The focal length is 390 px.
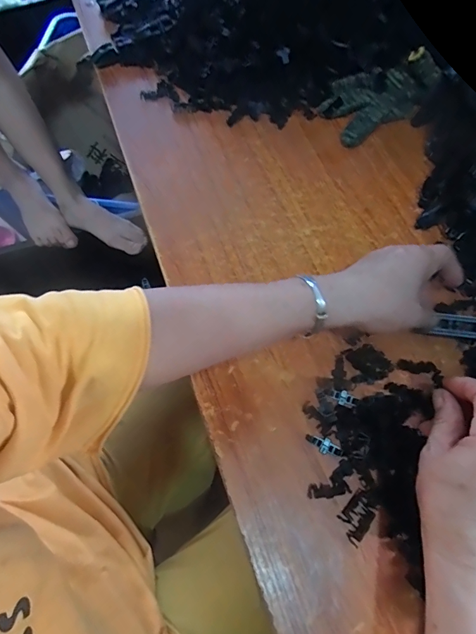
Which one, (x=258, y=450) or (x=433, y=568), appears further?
(x=258, y=450)

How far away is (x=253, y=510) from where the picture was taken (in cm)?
33.5

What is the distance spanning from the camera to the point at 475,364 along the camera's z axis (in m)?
0.38

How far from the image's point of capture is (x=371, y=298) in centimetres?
31.3

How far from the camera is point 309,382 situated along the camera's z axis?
14.92 inches

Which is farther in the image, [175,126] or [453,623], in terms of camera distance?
[175,126]

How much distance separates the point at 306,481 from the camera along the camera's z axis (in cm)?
34.5

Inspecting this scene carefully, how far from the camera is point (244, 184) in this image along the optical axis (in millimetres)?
481

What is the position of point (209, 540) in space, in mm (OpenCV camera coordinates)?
(-33, 254, 448)

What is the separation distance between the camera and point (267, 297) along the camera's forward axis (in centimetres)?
30.0

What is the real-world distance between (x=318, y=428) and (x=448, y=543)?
5.33 inches

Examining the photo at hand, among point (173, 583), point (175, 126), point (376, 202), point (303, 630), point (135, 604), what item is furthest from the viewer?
point (175, 126)

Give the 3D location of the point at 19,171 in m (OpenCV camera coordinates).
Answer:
(-0.434, -0.289, 0.782)

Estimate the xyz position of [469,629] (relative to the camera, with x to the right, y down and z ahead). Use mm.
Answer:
(134, 181, 228)

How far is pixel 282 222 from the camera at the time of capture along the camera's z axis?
1.493 feet

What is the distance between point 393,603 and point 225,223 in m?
0.39

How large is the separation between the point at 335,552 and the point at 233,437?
0.408 ft

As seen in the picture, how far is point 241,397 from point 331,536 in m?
0.14

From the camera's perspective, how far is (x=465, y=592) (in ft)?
0.77

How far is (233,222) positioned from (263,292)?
0.18 m

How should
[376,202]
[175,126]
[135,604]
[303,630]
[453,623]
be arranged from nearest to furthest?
[453,623], [303,630], [135,604], [376,202], [175,126]

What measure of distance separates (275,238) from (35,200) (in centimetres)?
58.0

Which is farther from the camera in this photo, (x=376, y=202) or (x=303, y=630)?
(x=376, y=202)
